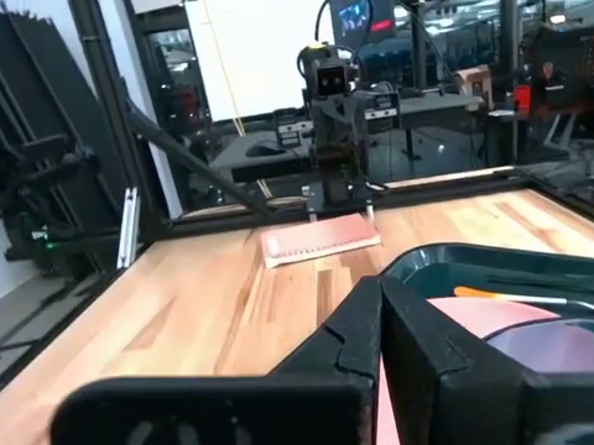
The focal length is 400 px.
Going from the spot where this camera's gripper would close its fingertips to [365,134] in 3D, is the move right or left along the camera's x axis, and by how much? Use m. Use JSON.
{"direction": "right", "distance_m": 0.076}

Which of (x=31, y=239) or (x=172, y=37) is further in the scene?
(x=172, y=37)

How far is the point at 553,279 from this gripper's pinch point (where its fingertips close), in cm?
40.2

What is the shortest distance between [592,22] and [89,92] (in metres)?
3.28

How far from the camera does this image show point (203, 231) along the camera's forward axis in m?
0.79

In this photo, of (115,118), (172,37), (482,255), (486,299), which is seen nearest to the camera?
(486,299)

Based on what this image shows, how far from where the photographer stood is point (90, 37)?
2.233 feet

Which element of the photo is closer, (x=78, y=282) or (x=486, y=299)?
(x=486, y=299)

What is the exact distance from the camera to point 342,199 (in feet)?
2.47

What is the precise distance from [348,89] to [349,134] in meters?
0.08

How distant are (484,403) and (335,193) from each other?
28.14 inches

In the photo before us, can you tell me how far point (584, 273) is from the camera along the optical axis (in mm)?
405

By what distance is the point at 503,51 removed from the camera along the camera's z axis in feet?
10.87

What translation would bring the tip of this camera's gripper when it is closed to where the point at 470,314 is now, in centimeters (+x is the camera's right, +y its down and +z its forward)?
(13.6, 6.7, 24.6)

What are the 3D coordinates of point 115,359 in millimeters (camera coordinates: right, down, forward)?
(-190, 145, 450)

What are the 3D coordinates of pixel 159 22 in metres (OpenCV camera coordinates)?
(-1.109, -1.628, 3.401)

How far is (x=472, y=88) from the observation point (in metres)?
2.50

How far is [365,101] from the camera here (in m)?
0.57

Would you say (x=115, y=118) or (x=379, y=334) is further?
(x=115, y=118)

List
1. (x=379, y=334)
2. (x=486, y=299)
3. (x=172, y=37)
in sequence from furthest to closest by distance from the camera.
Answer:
(x=172, y=37)
(x=486, y=299)
(x=379, y=334)

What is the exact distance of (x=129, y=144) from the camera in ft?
2.41

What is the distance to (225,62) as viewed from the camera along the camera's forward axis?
2.99 metres

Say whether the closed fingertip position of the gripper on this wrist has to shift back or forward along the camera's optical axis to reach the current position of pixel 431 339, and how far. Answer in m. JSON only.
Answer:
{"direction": "back", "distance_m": 0.040}

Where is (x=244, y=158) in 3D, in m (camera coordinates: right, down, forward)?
(-0.143, -0.179, 1.152)

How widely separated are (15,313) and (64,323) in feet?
8.23

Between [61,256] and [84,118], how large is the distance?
2525 millimetres

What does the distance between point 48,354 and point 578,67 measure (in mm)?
2465
